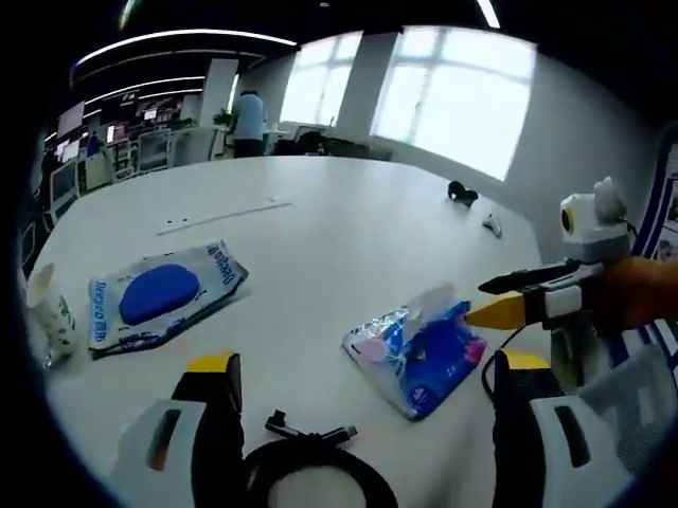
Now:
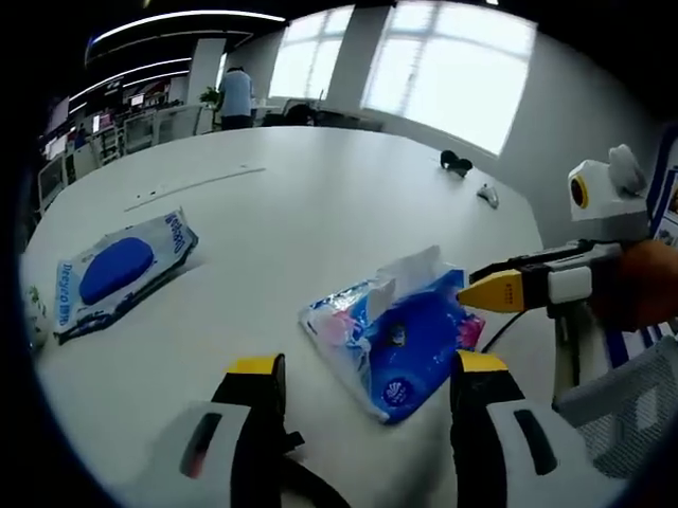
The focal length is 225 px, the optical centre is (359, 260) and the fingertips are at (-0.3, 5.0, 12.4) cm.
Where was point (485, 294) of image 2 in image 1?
[494, 314]
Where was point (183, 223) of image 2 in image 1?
[229, 257]
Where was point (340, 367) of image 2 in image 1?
[379, 378]
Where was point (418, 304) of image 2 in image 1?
[436, 329]
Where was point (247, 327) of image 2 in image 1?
[298, 350]
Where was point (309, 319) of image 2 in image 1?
[352, 342]
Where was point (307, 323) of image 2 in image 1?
[351, 345]
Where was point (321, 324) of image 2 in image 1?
[363, 345]
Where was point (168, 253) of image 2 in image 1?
[217, 284]
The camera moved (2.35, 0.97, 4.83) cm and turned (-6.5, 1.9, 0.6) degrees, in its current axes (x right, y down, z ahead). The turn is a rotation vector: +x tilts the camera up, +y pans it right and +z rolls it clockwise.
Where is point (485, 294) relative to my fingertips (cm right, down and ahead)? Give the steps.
Match in image 1: (494, 314)
Lens distortion: too large to triangulate
Estimated depth ≈ 13.8 cm
Right of the camera ≈ 8.8 cm
Down from the camera ≈ 2.4 cm
Offset = (right, down, depth) - fingertips = (8.8, 2.4, 13.8) - (-0.3, 5.0, 12.4) = (9.1, -2.6, 1.4) cm
If I closed now, would that point be between the fingertips? no
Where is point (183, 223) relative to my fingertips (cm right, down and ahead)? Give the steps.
Match in image 1: (229, 257)
Lens distortion: too large to triangulate
Estimated depth ≈ 17.9 cm
Right of the camera ≈ -18.5 cm
Down from the camera ≈ -3.9 cm
Offset = (right, down, depth) - fingertips = (-18.5, -3.9, 17.9) - (-0.3, 5.0, 12.4) = (-18.2, -8.9, 5.5) cm
If I closed now, would that point be between the fingertips? no
